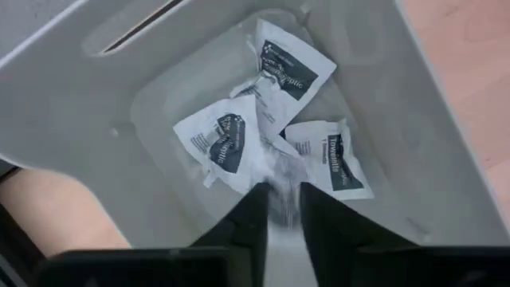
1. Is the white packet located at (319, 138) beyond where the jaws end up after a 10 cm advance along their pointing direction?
no
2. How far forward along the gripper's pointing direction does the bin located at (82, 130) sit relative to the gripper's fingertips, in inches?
0.8 in ahead.
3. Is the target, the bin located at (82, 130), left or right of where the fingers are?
Confirmed: left.
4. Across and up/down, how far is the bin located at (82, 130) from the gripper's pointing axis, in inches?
It's 3.7 in to the left and 0.8 in up in the gripper's frame.
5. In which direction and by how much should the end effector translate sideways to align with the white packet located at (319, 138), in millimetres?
26 mm to the right, approximately.
